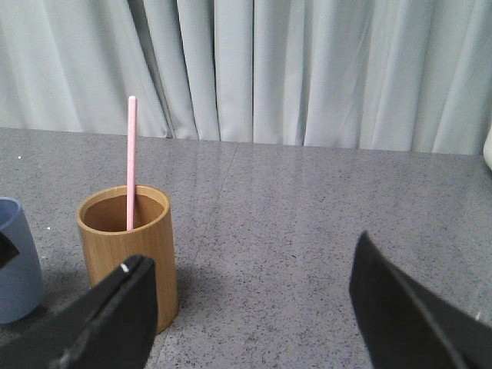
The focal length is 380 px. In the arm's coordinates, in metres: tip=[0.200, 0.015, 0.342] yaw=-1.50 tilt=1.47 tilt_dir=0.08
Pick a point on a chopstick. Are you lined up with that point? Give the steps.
Chopstick: pixel (131, 161)
Going straight down, the gripper lands: below the image
Error right in the image ≈ -0.115 m
Error up in the image ≈ 0.242 m
Image right, in the arm's axes = (cos(yaw), sin(yaw)) = (cos(-1.50), sin(-1.50)) = (0.071, -0.997)
Image up, in the arm's axes = (-sin(yaw), cos(yaw)) = (0.997, 0.071)
Move = error right × image right + error up × image up = -0.115 × (0.071, -0.997) + 0.242 × (0.997, 0.071) = (0.233, 0.132) m
New position = tip + move = (0.200, 0.015) + (0.233, 0.132) = (0.433, 0.147) m
Length of the move = √(0.233² + 0.132²) = 0.268 m
Lined up (within 0.02 m)? 0.268 ≥ 0.02, so no
